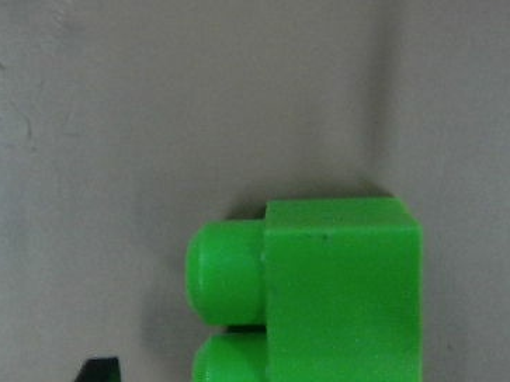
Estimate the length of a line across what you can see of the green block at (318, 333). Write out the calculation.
True span ≈ 5.6 cm
Edge pixels: (212, 337), (420, 331)
Apparent span = √((420 - 212)² + (337 - 331)²) = 208 px
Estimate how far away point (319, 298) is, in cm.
15.7
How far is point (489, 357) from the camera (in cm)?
19.4
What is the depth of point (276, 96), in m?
0.184
